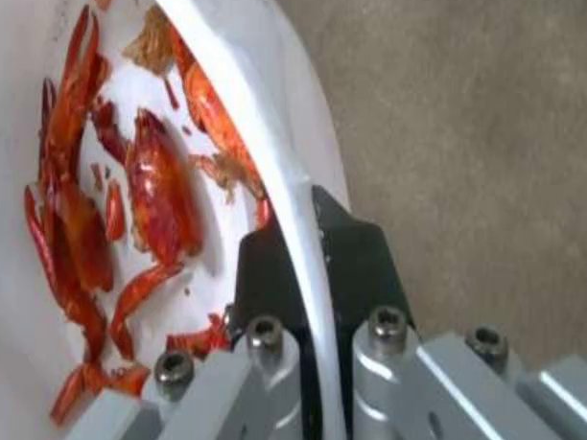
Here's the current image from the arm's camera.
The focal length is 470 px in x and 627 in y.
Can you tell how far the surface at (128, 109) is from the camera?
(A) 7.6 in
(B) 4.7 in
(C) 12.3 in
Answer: A
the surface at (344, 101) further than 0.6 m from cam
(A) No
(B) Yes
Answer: B
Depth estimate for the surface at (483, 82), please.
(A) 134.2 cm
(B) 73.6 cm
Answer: B
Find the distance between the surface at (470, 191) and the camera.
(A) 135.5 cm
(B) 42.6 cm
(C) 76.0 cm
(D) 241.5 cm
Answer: C
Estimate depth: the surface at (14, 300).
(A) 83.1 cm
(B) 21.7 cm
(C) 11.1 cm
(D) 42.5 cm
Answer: B
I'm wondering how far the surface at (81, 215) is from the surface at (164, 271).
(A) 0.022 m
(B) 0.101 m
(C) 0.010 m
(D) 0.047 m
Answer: D
